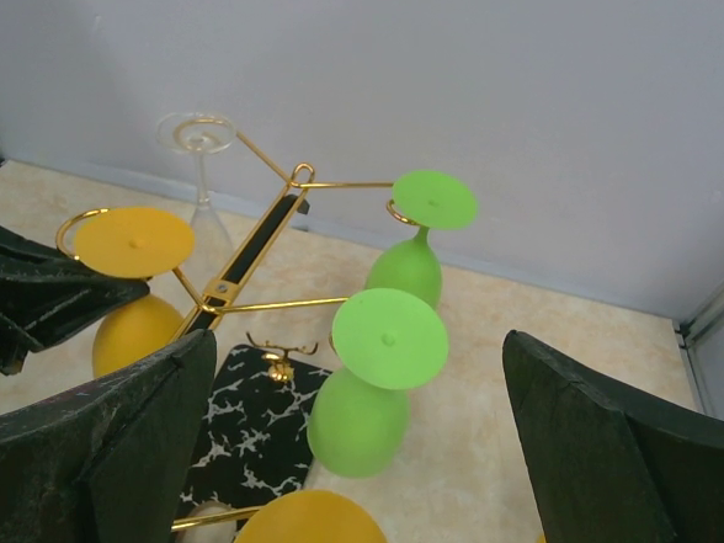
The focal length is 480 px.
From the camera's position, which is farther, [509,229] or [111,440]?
[509,229]

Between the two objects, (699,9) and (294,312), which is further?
(294,312)

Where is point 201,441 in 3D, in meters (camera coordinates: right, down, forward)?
(-0.170, 0.180, 0.512)

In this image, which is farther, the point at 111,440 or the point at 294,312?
the point at 294,312

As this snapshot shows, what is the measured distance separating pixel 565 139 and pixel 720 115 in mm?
168

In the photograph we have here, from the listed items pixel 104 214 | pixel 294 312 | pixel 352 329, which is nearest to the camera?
pixel 352 329

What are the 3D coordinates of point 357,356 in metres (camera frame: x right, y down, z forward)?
(-0.002, 0.052, 0.296)

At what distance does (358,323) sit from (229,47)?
0.48 m

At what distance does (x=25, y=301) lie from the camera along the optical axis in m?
0.32

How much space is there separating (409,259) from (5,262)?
1.019 ft

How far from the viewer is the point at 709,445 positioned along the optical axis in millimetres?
62

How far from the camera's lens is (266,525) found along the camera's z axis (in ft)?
0.72

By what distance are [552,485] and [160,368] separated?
94 mm

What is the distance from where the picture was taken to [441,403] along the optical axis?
597 mm

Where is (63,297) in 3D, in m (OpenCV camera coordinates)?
(-0.202, 0.018, 0.328)

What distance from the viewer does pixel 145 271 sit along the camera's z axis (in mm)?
314

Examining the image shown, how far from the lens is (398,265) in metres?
0.46

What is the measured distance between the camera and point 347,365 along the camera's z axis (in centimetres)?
29.1

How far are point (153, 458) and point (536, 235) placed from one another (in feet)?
2.28

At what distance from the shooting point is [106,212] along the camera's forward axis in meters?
0.34

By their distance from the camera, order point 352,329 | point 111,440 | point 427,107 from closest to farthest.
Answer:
point 111,440
point 352,329
point 427,107

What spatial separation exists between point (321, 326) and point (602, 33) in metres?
0.48

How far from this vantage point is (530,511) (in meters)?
0.52
